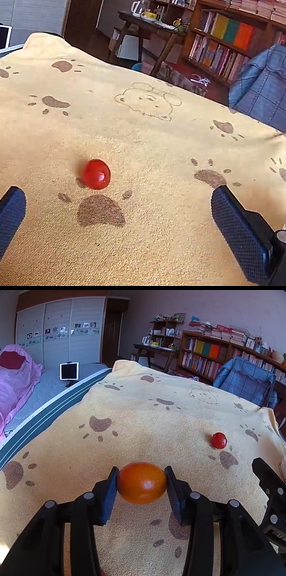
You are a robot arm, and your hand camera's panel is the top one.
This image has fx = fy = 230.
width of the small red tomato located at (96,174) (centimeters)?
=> 2.9
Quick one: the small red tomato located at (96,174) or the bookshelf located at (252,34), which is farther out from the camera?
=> bookshelf
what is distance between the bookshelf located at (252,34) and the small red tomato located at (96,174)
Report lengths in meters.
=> 1.627
